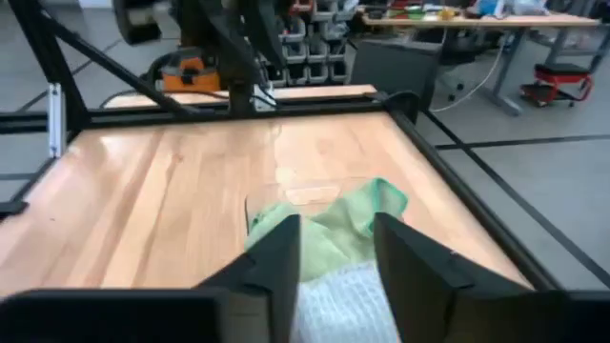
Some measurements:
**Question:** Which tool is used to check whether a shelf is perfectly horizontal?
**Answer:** A spirit level

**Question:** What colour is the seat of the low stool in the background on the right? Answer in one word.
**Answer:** Red

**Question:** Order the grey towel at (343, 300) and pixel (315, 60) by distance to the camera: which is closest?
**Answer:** The grey towel at (343, 300)

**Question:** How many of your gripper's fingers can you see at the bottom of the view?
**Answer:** Two fingers

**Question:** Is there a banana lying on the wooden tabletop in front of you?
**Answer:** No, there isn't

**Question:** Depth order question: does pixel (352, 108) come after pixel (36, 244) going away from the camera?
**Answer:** Yes

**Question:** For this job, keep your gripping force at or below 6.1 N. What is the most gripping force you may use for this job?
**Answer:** 6.1 N

